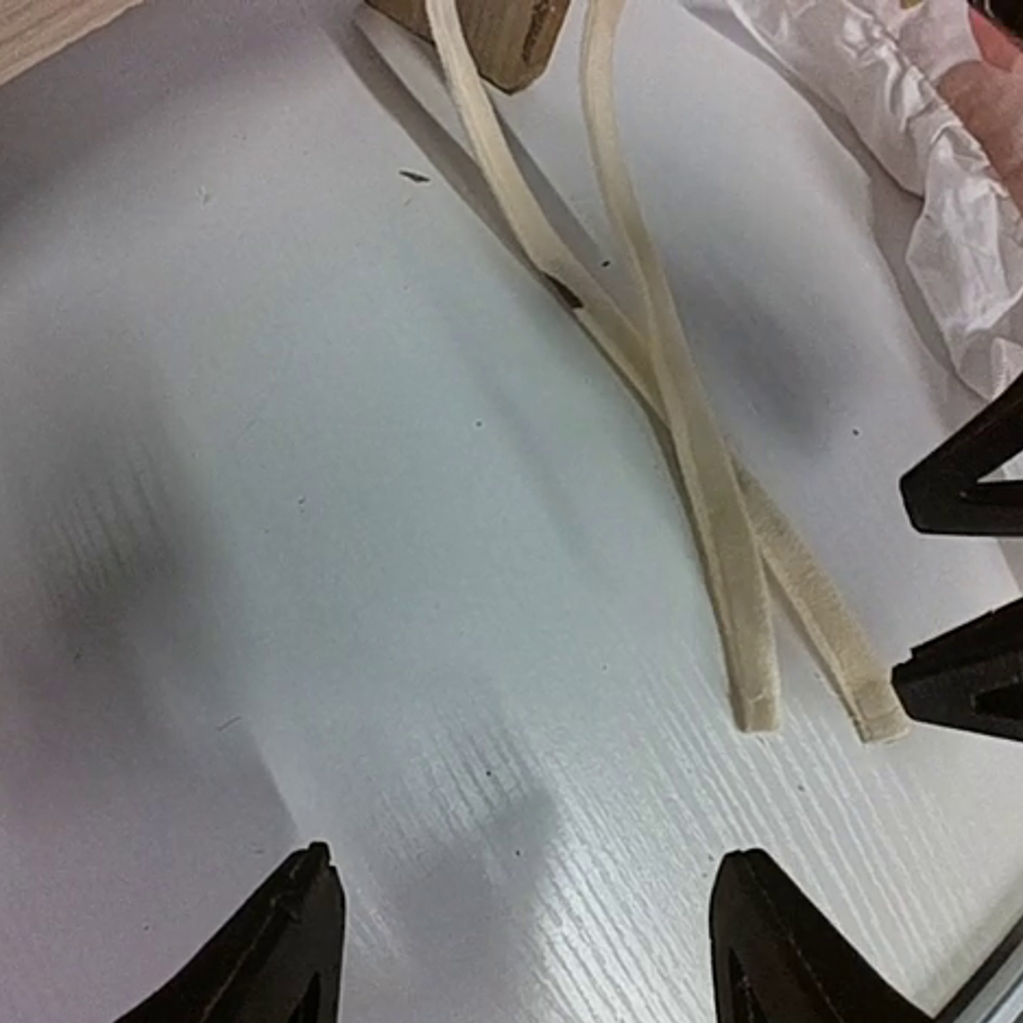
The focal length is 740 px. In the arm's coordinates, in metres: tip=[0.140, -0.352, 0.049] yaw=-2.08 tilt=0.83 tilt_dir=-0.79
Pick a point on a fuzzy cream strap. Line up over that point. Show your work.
Fuzzy cream strap: pixel (651, 358)
Where the gripper would land: (465, 854)
Gap right in the picture ~ 0.043 m
Gap up in the picture ~ 0.117 m
Picture right, in the arm's axes = (cos(yaw), sin(yaw)) = (cos(-2.08), sin(-2.08)) = (-0.487, -0.873)
Picture up, in the arm's axes = (-sin(yaw), cos(yaw)) = (0.873, -0.487)
Move = gap right * picture right + gap up * picture up = 0.043 * (-0.487, -0.873) + 0.117 * (0.873, -0.487) = (0.081, -0.095) m
Goal = tip + move = (0.140, -0.352) + (0.081, -0.095) = (0.221, -0.447) m
Length of the move = sqrt(0.081**2 + (-0.095)**2) = 0.125 m
Already lined up (within 0.02 m)? 0.125 >= 0.02, so no
